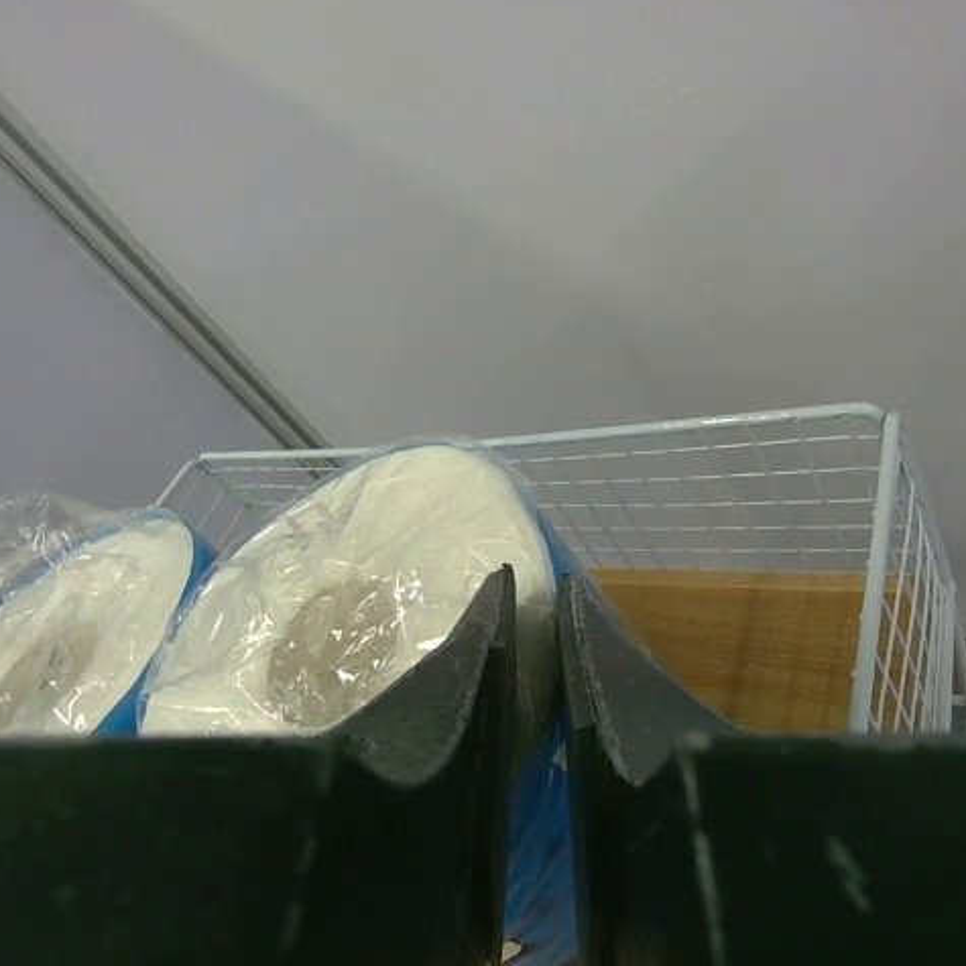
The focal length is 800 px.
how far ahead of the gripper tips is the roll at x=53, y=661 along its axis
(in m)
0.02 m in the pointing direction.

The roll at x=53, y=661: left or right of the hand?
Easy: left.

